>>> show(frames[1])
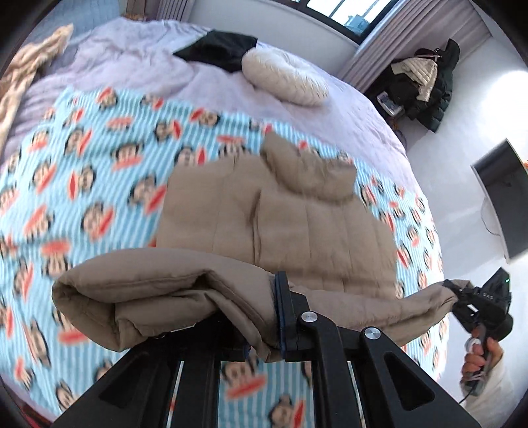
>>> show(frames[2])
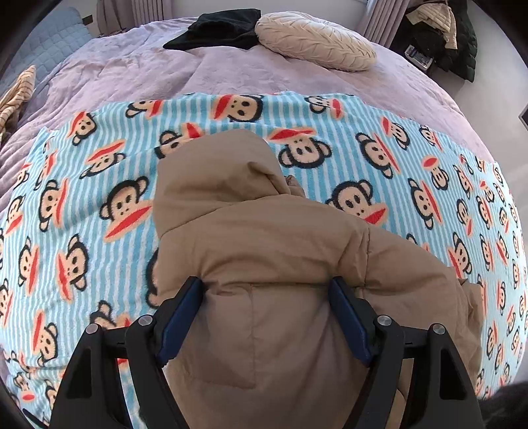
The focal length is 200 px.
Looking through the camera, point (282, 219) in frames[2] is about 4.1 inches away.
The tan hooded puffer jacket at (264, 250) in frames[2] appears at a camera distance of 4.0 inches.
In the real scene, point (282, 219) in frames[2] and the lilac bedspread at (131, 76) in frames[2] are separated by 22.6 inches, point to point.
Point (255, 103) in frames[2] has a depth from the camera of 10.3 inches.
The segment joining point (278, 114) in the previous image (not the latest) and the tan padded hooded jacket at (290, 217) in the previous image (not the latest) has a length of 14.4 inches.
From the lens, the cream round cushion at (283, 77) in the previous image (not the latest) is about 21.2 inches away.
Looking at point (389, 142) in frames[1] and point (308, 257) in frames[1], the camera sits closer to point (308, 257) in frames[1].
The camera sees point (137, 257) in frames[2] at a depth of 7.2 inches.
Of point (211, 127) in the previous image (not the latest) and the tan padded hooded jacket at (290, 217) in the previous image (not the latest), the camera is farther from point (211, 127) in the previous image (not the latest).
